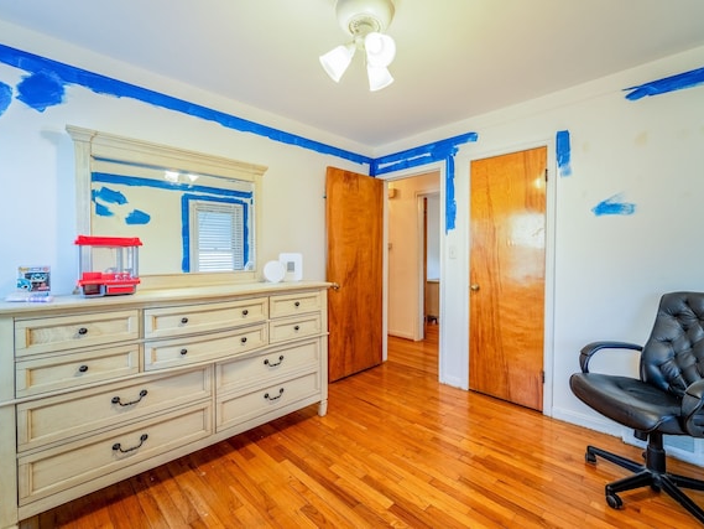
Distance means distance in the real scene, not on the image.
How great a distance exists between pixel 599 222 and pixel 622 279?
0.41m

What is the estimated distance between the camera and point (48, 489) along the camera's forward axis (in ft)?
4.74

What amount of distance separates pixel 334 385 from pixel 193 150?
2255 millimetres

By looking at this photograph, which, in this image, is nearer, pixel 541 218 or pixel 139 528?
pixel 139 528

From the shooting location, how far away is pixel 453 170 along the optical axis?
2890 millimetres

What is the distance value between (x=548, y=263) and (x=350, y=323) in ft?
5.99

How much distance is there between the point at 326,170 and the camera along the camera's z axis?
3.12 m

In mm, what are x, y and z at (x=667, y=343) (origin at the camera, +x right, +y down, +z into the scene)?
(1772, 445, 1721)

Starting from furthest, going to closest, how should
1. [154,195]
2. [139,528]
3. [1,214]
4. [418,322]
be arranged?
[418,322] → [154,195] → [1,214] → [139,528]

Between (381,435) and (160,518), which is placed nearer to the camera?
(160,518)

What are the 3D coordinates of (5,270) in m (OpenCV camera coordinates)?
(-1.77, 0.03, 1.75)

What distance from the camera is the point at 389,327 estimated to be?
4.98 meters

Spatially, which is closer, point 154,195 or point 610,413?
point 610,413

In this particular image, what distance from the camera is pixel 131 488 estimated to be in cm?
174

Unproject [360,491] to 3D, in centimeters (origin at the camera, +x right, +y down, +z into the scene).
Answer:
(5, 116, 165)

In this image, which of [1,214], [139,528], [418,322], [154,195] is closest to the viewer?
[139,528]

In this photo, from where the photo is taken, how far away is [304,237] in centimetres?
301

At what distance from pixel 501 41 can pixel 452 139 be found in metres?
1.16

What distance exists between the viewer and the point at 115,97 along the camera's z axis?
2.05 metres

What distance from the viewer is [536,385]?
2432 mm

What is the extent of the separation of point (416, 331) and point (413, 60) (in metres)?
3.48

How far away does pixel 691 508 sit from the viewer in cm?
134

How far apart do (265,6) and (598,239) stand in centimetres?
241
